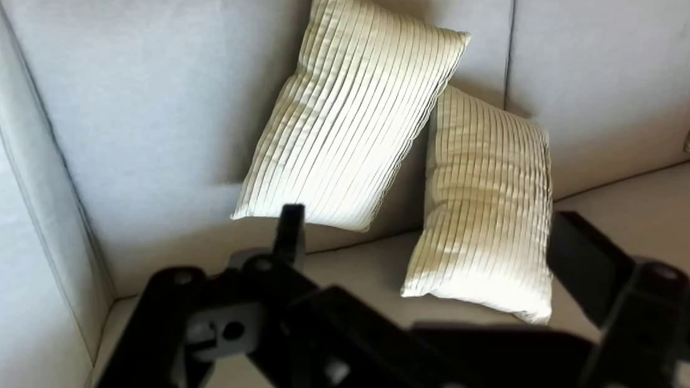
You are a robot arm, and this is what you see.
Does the point at x=271, y=268 lie farther from the camera than the point at x=43, y=5?

No

Quick sanity check: the point at x=551, y=14 more than 0.68m out from the camera?

Yes

What's the depth to the point at x=96, y=50?

Roughly 0.70m

Distance from camera to the point at x=301, y=0: does it exceed 0.3m?

Yes

Kindly provide the distance between the point at x=271, y=268 and the point at x=43, y=5.

Roughly 0.77m

I'm trying to figure out how much farther back the point at x=644, y=67 is than the point at x=21, y=96. Any idea?

Roughly 0.41m

